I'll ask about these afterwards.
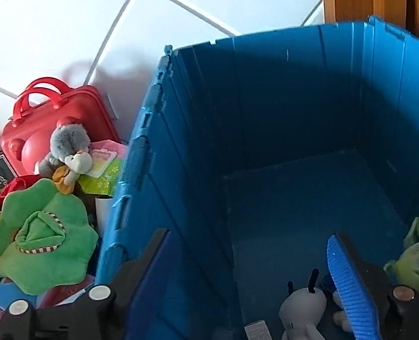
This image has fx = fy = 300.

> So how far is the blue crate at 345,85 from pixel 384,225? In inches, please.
9.9 inches
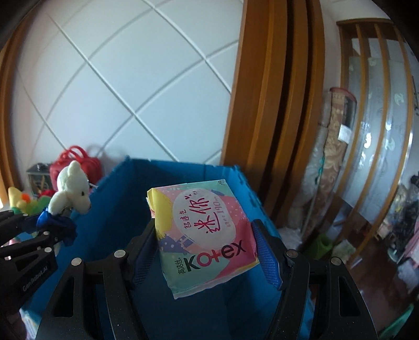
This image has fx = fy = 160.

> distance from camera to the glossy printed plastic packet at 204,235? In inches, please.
3.8 inches
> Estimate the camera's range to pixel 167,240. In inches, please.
3.7 inches
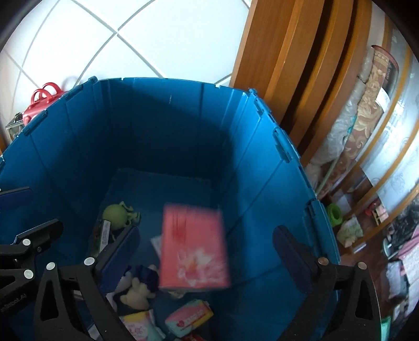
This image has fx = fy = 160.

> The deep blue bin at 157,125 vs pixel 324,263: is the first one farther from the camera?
yes
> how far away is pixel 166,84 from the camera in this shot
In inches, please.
10.7 inches
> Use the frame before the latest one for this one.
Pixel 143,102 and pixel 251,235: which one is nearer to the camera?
pixel 251,235
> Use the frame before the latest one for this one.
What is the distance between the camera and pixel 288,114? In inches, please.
25.3 inches
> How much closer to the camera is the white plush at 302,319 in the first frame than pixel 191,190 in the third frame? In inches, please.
4.5 inches
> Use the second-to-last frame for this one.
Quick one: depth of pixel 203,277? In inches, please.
3.3 inches
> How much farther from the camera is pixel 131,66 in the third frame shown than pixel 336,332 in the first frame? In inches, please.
4.7 inches
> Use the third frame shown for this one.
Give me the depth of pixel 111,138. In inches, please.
14.0 inches
